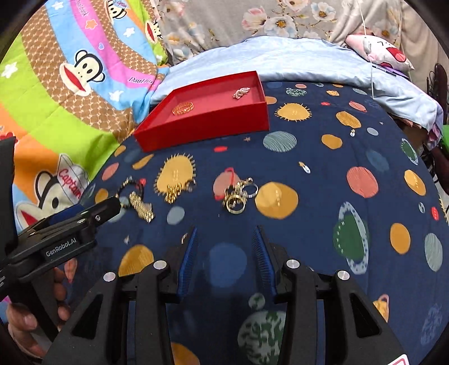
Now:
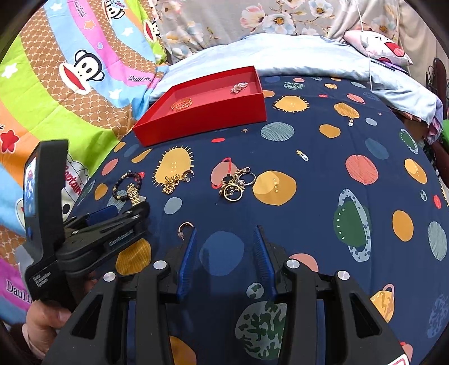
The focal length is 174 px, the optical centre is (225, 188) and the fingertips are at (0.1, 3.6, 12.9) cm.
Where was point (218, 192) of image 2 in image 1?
[221, 204]
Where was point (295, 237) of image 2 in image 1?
[296, 251]
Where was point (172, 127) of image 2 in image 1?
[173, 133]
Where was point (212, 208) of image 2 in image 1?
[215, 220]
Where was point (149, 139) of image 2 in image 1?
[150, 144]
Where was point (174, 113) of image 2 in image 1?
[176, 119]
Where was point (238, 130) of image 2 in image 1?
[241, 139]
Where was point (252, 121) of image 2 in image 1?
[255, 129]
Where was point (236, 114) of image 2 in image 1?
[239, 122]
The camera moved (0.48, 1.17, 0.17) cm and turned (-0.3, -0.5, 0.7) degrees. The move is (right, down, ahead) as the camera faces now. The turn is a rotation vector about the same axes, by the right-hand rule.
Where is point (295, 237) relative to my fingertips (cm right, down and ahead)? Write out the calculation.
In image 1: (296, 251)
Lens distortion: too large to triangulate
Depth ≈ 14.0 cm
Right of the camera ≈ 6.1 cm
Down from the camera ≈ 4.3 cm
From the fingertips = (right, down, depth) - fingertips = (6.1, 4.3, 14.0) - (0.1, 3.6, 12.9) = (6.0, 0.7, 1.1) cm
Between the fingers? no
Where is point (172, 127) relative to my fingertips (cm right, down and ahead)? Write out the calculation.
In image 1: (173, 133)
Lens distortion: small
Corrected for the turn = (173, 133) rotated by (0.3, 0.5, -0.7) degrees = (174, 133)
Shift in y = 133 - 127 = 6 px, too small to triangulate
Depth ≈ 27.5 cm
Right of the camera ≈ -9.1 cm
Down from the camera ≈ -10.5 cm
From the fingertips = (right, down, depth) - fingertips = (-9.1, -10.5, 27.5) - (0.1, 3.6, 12.9) = (-9.2, -14.1, 14.6) cm
Between the fingers? no
